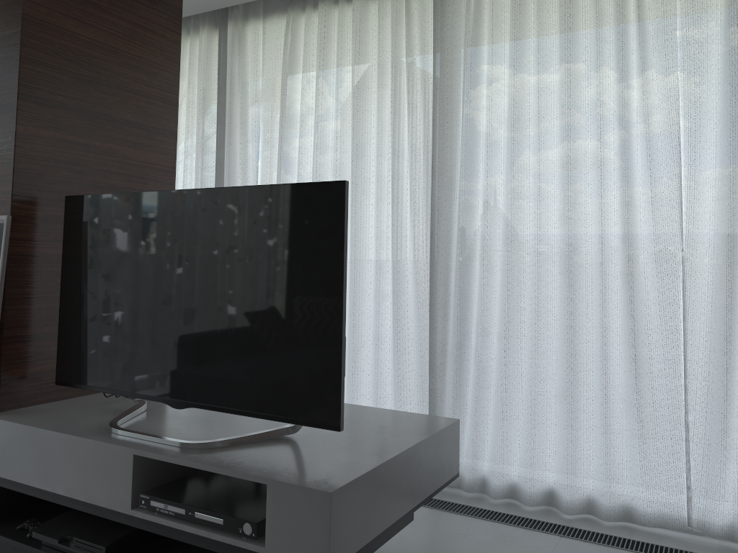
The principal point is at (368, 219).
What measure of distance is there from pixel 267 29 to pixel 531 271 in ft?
6.84

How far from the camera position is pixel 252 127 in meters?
3.72

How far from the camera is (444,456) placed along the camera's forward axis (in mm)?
2155

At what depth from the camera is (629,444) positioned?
8.63 ft

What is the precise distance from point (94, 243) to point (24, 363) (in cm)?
52

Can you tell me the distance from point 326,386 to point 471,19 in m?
2.00

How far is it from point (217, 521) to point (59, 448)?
25.9 inches

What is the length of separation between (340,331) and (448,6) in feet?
6.54

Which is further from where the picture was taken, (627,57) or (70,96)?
(627,57)

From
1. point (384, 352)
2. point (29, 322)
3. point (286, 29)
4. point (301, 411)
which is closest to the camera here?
point (301, 411)

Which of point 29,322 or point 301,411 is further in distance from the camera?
point 29,322

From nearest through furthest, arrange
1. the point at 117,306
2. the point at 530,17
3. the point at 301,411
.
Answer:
the point at 301,411 → the point at 117,306 → the point at 530,17

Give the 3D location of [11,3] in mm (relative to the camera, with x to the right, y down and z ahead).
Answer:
(-1350, -815, 2402)

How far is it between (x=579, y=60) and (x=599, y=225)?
750mm

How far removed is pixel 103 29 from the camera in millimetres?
2677

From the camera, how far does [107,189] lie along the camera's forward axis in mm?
2682

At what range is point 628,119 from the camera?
2.69 metres

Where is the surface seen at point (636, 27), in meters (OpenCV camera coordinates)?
(1.15, -0.83, 2.74)

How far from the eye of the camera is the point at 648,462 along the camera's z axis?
257 centimetres

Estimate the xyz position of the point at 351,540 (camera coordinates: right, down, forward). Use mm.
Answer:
(-45, 811, 1608)

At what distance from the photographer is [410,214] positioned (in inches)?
127

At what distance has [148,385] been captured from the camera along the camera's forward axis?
6.97ft

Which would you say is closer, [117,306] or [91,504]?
[91,504]
